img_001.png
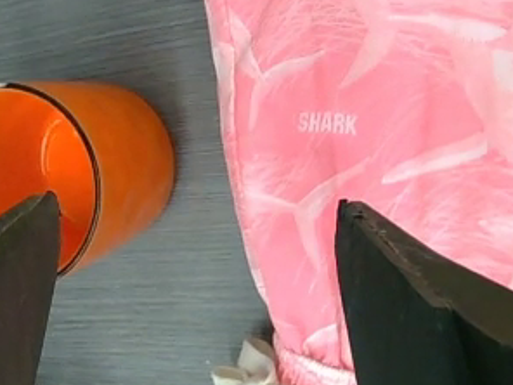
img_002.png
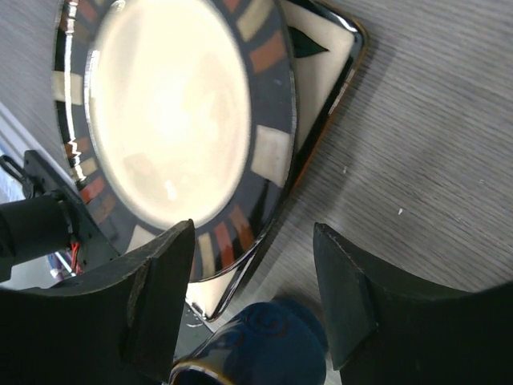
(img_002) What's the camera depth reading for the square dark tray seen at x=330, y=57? 14.3 centimetres.
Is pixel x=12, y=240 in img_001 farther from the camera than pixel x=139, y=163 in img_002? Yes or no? No.
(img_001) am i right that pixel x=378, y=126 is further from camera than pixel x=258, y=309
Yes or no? No.
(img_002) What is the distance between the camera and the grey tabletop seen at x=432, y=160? 14.4 centimetres.
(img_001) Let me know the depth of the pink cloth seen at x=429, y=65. 26.4 centimetres.
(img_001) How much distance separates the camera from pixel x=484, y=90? 25.9 centimetres.
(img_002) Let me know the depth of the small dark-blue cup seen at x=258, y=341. 16.3 centimetres.
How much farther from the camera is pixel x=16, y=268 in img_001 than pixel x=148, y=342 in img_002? 2.8 centimetres.
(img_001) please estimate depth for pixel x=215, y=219 34.3 centimetres.
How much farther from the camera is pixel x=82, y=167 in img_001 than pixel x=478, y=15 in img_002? 23.4 centimetres.
